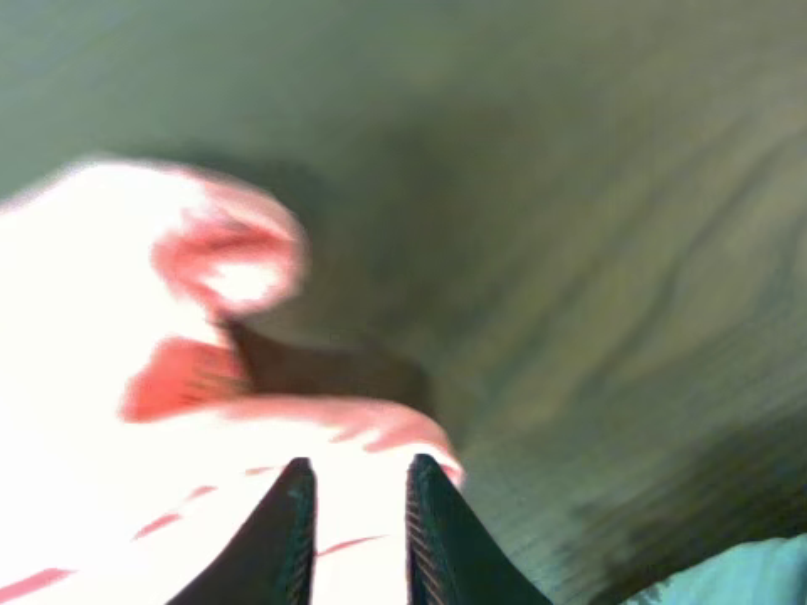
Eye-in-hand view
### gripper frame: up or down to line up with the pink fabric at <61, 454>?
down

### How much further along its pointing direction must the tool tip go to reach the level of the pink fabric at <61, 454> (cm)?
8.6 cm

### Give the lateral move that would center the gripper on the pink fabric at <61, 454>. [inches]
left: 4.4 in

